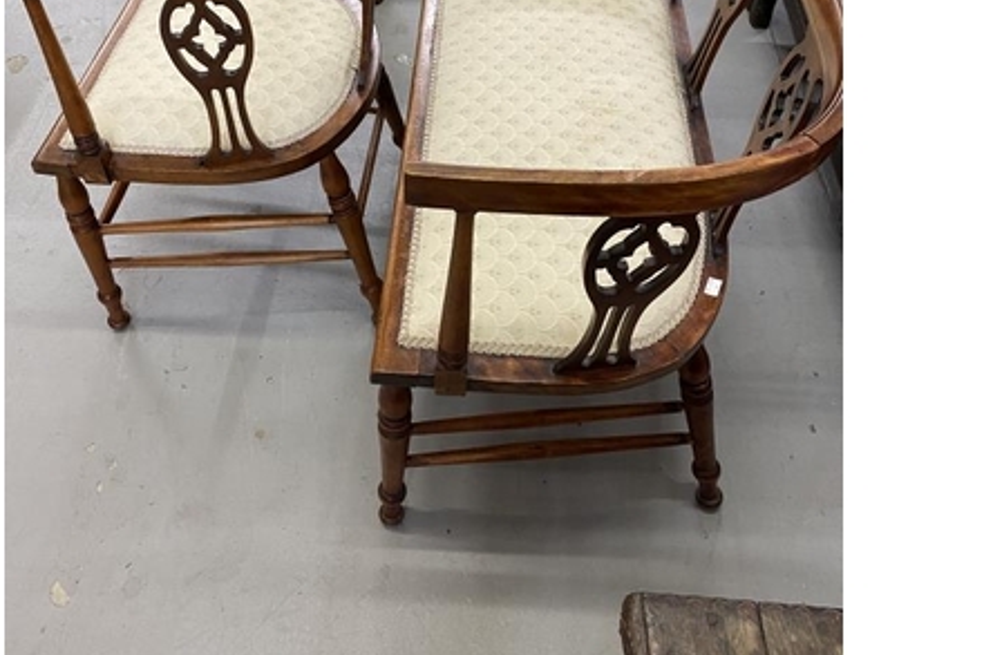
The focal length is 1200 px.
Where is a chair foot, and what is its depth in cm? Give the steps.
Pixel: (701, 428)
Edge pixels: (694, 352), (710, 508)
Span in pixels = √((710 - 694)² + (508 - 352)²) = 157 px
Real span ≈ 22.6 cm
Depth = focal length · real span / span in pixels = 1200 · 22.6 / 157 = 172.7 cm
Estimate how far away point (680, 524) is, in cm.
184.3
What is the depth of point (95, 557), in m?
1.81
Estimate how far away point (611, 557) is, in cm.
180.8
